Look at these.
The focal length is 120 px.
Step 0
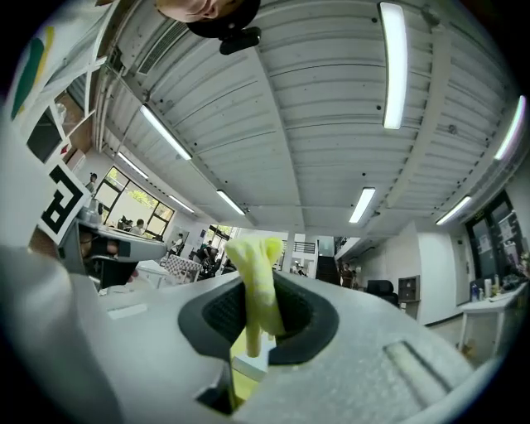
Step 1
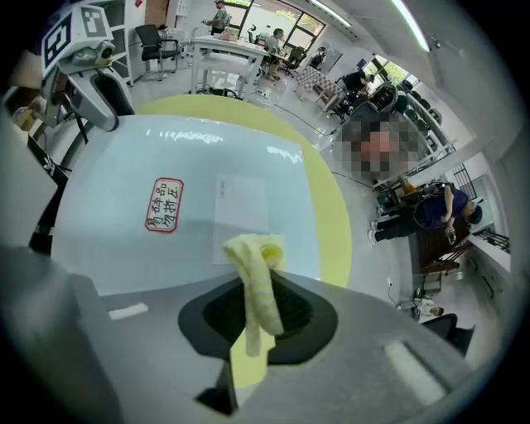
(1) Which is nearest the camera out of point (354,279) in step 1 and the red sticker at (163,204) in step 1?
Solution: the red sticker at (163,204) in step 1
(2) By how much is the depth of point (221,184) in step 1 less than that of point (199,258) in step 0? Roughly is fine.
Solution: 4.0 m
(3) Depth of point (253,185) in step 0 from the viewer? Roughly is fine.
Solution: around 2.9 m
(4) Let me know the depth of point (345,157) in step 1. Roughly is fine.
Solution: around 2.0 m
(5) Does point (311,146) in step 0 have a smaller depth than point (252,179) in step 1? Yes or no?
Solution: no
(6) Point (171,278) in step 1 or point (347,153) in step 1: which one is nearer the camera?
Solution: point (171,278) in step 1
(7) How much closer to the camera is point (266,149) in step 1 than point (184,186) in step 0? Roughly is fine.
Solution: 3.5 m
